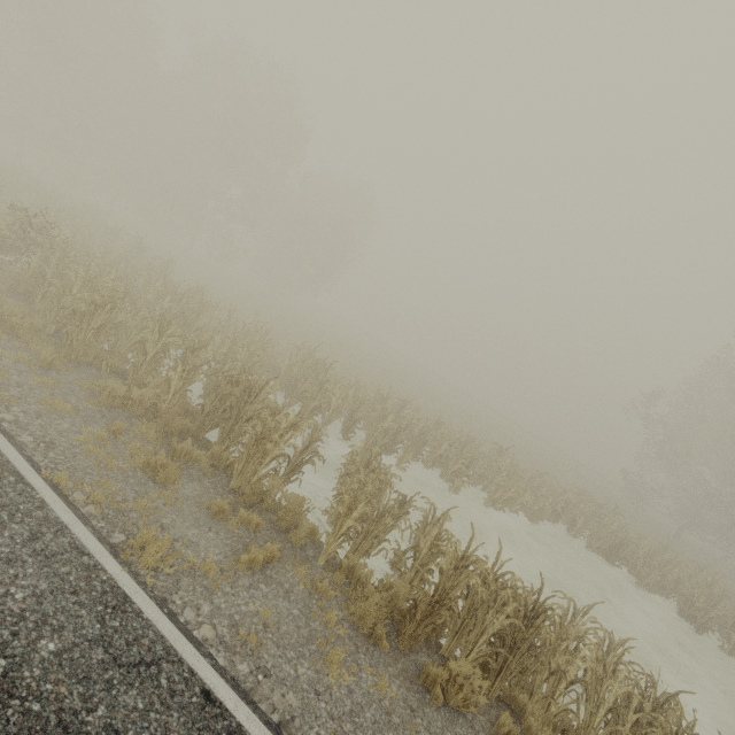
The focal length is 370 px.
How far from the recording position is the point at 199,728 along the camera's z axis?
11.1 ft

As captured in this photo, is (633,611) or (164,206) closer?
(633,611)

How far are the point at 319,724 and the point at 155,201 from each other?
33.9 metres

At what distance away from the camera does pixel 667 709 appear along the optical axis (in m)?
6.29

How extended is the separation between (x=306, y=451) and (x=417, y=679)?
462 cm

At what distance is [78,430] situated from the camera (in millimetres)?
6402

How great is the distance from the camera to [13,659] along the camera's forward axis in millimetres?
3135

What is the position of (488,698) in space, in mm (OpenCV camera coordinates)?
(1882, 5145, 5707)

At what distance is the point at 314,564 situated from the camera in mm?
6391

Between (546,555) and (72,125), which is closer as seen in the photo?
(546,555)

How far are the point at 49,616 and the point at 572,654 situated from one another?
7.50 metres

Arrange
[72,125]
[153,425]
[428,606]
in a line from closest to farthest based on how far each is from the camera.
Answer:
[428,606]
[153,425]
[72,125]

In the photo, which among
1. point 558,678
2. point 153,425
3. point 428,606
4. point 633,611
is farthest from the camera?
point 633,611

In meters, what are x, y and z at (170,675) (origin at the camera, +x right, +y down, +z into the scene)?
(-1.96, 3.07, 3.66)

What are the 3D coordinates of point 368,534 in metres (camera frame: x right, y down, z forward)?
(0.01, 3.51, 7.71)

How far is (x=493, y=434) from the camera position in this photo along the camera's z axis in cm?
3011

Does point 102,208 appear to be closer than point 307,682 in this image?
No

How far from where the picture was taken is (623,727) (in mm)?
6086

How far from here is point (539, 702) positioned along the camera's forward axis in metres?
5.62
